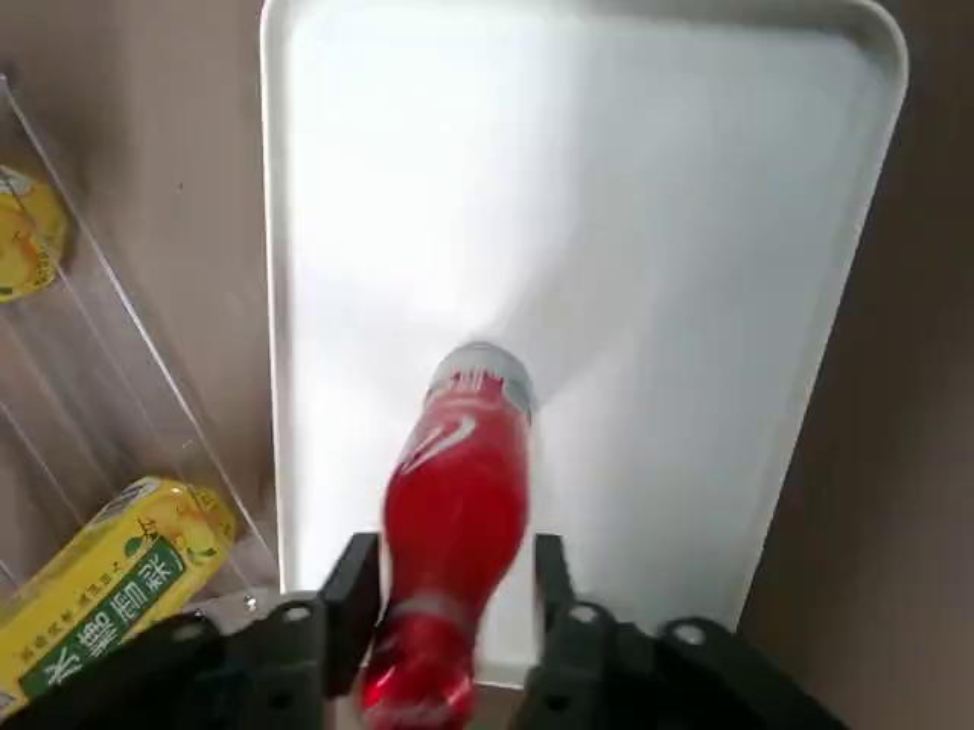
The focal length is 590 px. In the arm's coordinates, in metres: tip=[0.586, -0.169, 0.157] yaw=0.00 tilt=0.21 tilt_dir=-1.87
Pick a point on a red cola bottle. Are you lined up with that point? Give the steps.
Red cola bottle: pixel (458, 487)
Where the gripper would land: (458, 564)
Gap right in the picture ≈ -0.002 m
Gap up in the picture ≈ 0.011 m
Picture right, in the arm's axes = (cos(yaw), sin(yaw)) = (cos(0.00), sin(0.00)) = (1.000, 0.000)
Picture up, in the arm's axes = (-sin(yaw), cos(yaw)) = (0.000, 1.000)
Move = gap right × picture right + gap up × picture up = -0.002 × (1.000, 0.000) + 0.011 × (0.000, 1.000) = (-0.002, 0.011) m
New position = tip + move = (0.586, -0.169) + (-0.002, 0.011) = (0.584, -0.158) m
Length of the move = √((-0.002)² + 0.011²) = 0.011 m
Lined up (within 0.02 m)? 0.011 < 0.02, so yes
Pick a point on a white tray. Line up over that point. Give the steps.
White tray: pixel (685, 228)
Where the gripper would land: (458, 564)
Gap right in the picture ≈ 0.086 m
Gap up in the picture ≈ 0.074 m
Picture right, in the arm's axes = (cos(yaw), sin(yaw)) = (cos(0.00), sin(0.00)) = (1.000, 0.000)
Picture up, in the arm's axes = (-sin(yaw), cos(yaw)) = (0.000, 1.000)
Move = gap right × picture right + gap up × picture up = 0.086 × (1.000, 0.000) + 0.074 × (0.000, 1.000) = (0.086, 0.074) m
New position = tip + move = (0.586, -0.169) + (0.086, 0.074) = (0.672, -0.095) m
Length of the move = √(0.086² + 0.074²) = 0.113 m
Lined up already (within 0.02 m)? 0.113 ≥ 0.02, so no
